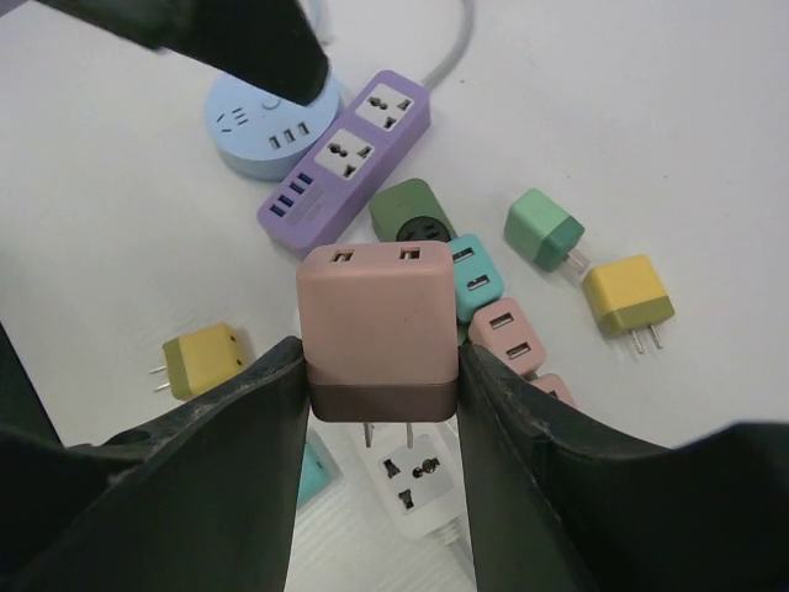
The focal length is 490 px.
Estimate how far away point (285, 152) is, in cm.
35.8
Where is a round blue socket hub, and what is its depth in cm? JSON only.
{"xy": [261, 132], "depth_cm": 36.6}
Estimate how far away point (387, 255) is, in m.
0.125
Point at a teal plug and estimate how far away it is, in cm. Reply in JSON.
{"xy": [477, 280], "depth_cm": 26.7}
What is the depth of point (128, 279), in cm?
36.9
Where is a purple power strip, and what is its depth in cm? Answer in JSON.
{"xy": [343, 169], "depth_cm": 34.8}
